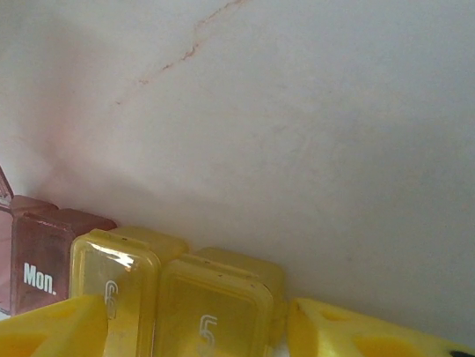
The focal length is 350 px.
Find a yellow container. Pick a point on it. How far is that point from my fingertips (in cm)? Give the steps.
Where the fingertips would meet: at (197, 312), depth ~ 9.4 cm
Yellow container: at (221, 301), depth ~ 7.7 cm
Forward = object depth - fingertip depth = 7.7 - 9.4 = -1.7 cm
Right of the fingertips ~ 0.5 cm
Down from the fingertips ~ -0.9 cm
Distance = sqrt(forward**2 + right**2 + down**2) = sqrt((-1.7)**2 + 0.5**2 + (-0.9)**2) = 2.0 cm
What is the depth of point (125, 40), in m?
0.114
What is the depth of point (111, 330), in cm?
9.1
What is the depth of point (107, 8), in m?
0.117
